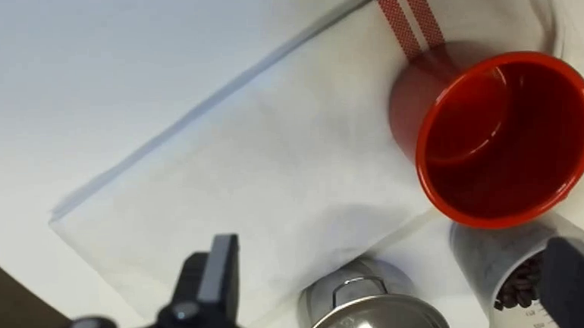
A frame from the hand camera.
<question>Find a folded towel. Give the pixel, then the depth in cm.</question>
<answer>(252, 160), 35.8 centimeters</answer>
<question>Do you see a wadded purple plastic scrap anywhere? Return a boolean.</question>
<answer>False</answer>
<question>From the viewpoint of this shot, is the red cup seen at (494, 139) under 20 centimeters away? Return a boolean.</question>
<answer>False</answer>
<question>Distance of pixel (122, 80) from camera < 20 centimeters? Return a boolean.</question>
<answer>False</answer>
